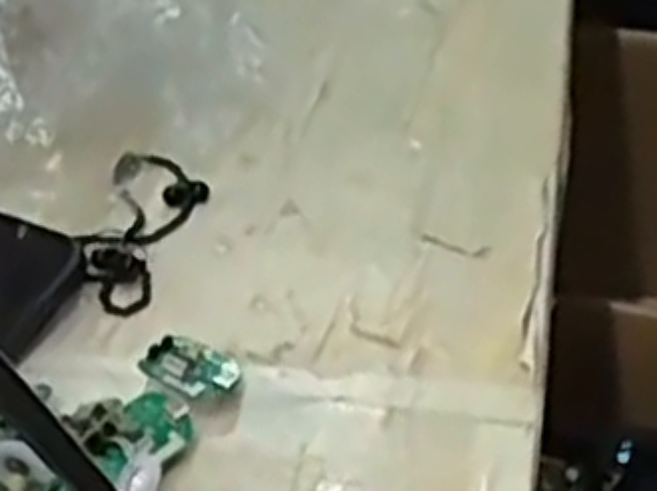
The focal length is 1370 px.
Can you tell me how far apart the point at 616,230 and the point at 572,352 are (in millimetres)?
403

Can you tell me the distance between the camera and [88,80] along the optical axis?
596 mm

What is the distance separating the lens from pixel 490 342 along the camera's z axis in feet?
1.702

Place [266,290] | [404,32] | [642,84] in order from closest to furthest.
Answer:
[266,290] → [404,32] → [642,84]

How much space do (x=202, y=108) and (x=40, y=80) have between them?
0.248 ft

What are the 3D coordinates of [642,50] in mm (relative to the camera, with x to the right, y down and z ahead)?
(249, -154, 1114)

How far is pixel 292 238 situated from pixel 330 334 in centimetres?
6.3

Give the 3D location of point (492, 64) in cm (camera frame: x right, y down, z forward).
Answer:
(7.9, -8.7, 67.4)

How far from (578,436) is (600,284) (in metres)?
0.438

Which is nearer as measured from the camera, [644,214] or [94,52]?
[94,52]

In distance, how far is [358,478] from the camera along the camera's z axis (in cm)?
46.7

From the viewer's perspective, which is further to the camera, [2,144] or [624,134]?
[624,134]

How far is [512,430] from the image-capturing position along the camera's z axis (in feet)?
1.584

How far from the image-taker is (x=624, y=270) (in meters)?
1.256

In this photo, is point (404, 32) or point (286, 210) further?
point (404, 32)

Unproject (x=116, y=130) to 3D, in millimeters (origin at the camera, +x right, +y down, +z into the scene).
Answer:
(-93, -50, 602)

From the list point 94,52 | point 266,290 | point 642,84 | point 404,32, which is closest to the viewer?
point 266,290

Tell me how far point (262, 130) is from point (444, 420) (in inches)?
7.45

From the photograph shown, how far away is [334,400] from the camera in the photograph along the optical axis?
1.628 ft

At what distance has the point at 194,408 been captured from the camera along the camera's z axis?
0.487m

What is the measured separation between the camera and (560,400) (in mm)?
849

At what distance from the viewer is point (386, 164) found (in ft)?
1.989

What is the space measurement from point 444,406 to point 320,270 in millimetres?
85
